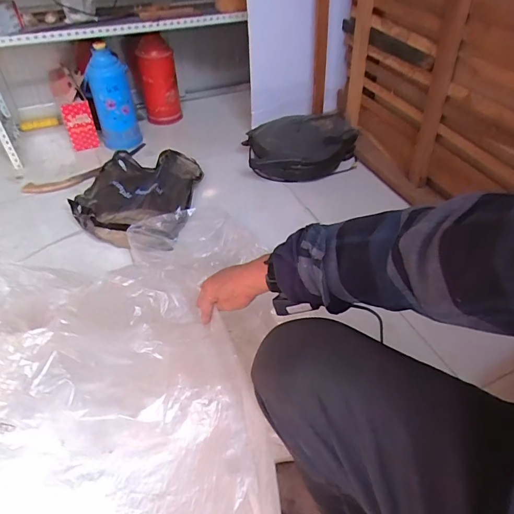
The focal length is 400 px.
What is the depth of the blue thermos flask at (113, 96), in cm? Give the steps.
Opposite edges: (97, 42), (130, 151)
Actual span ≈ 41.5 cm
Span in pixels = √((130 − 97)² + (151 − 42)²) = 114 px
Depth = focal length × actual span / span in pixels = 400 × 41.5 / 114 = 145.6 cm
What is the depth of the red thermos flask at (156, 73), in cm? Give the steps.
Opposite edges: (150, 33), (167, 124)
Actual span ≈ 36.4 cm
Span in pixels = √((167 − 150)² + (124 − 33)²) = 93 px
Depth = focal length × actual span / span in pixels = 400 × 36.4 / 93 = 156.6 cm
